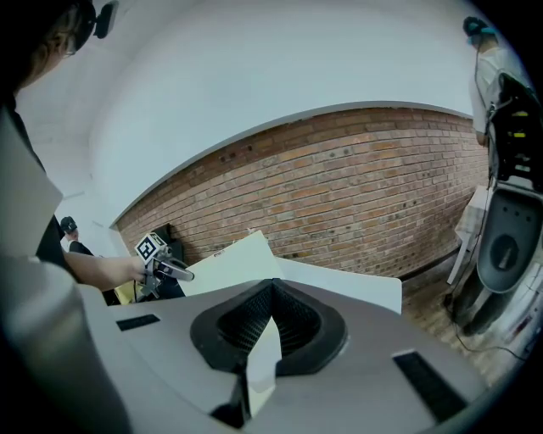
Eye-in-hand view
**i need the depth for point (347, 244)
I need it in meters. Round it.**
Maybe 0.81 meters.

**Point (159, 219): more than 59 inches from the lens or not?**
no

